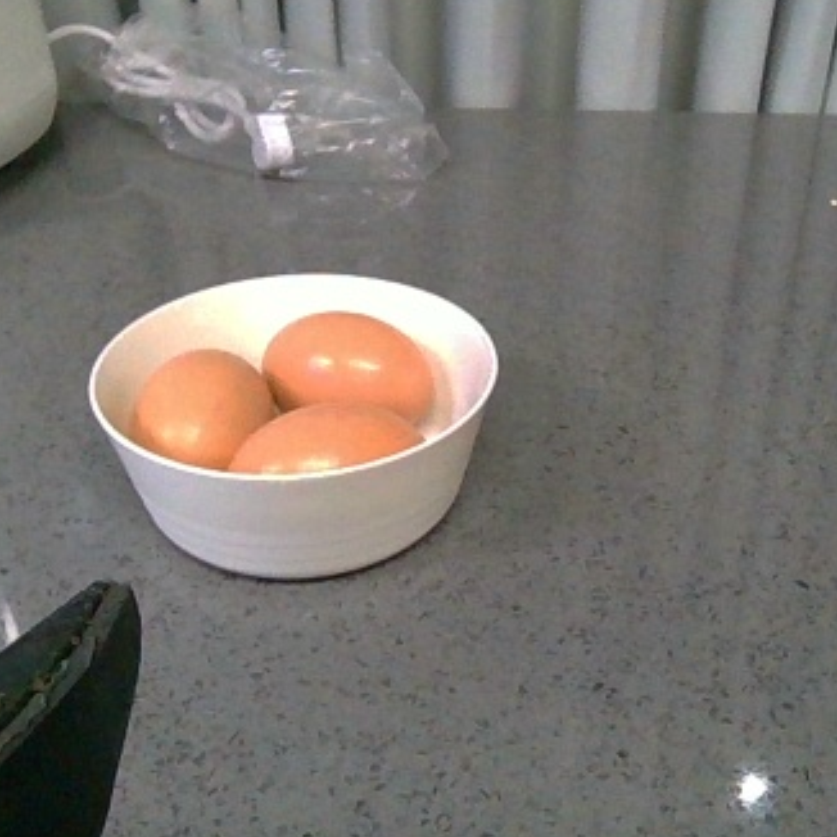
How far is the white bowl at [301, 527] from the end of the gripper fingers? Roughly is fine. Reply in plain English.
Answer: Measured from the fingertips, the white bowl at [301, 527] is 7in away.
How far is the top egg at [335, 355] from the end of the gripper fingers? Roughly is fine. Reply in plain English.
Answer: Measured from the fingertips, the top egg at [335, 355] is 9in away.
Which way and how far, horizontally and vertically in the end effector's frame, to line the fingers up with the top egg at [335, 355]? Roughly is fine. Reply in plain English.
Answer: The in-plane displacement from the gripper axis to the top egg at [335, 355] amounts to 2in to the left and 3in down.
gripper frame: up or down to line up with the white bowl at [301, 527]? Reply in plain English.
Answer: For pointing at the white bowl at [301, 527], the required vertical shift in the gripper's frame is down.
